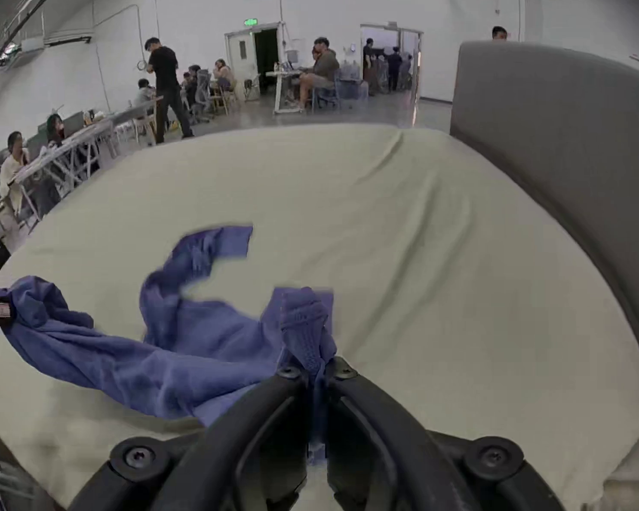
Out of pixel <513, 190> and pixel <299, 239>, the one further from the camera is pixel <513, 190>.
From the lens, pixel <465, 348> is about 10.6 inches away.
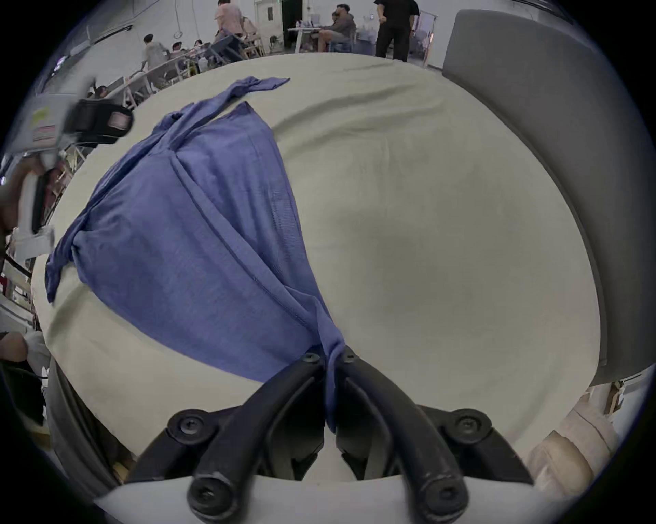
From the lens, pixel <390, 173> is about 7.0 inches away.
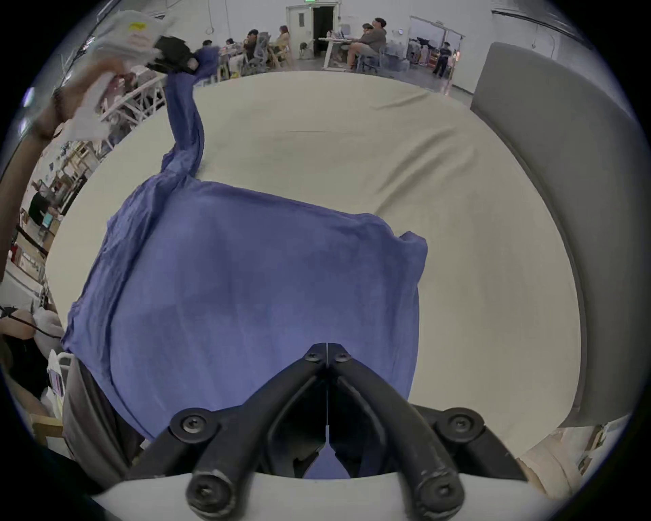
From the lens, pixel <177, 302> is about 7.2 inches away.
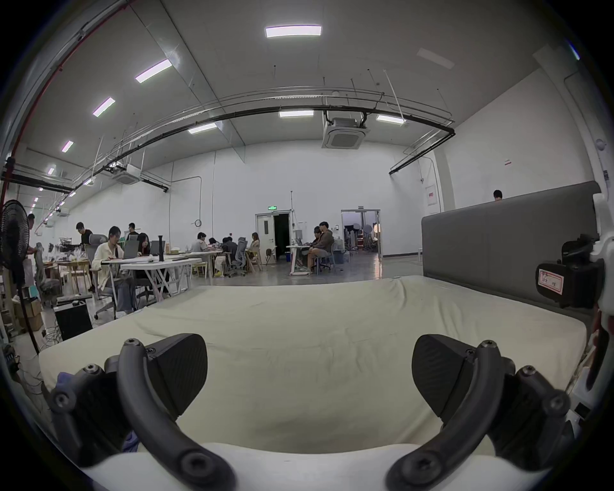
From the lens, pixel <426, 112> is about 129.4 inches away.
